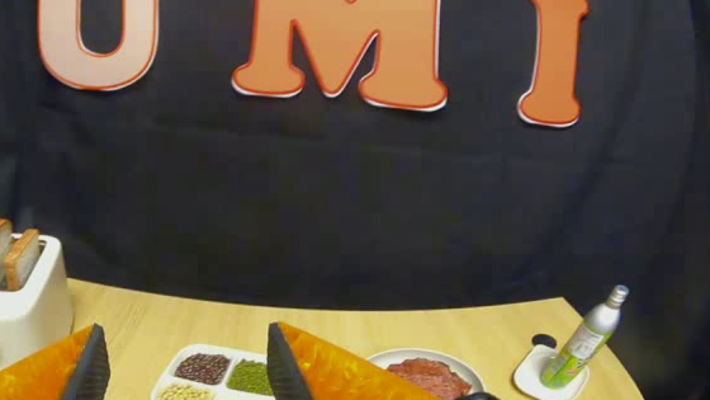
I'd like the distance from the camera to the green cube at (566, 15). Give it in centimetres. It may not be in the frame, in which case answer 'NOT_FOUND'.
NOT_FOUND

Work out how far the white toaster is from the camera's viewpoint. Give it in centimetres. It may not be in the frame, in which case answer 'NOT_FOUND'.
32 cm.

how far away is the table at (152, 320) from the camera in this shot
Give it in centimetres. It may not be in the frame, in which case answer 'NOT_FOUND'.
62 cm.

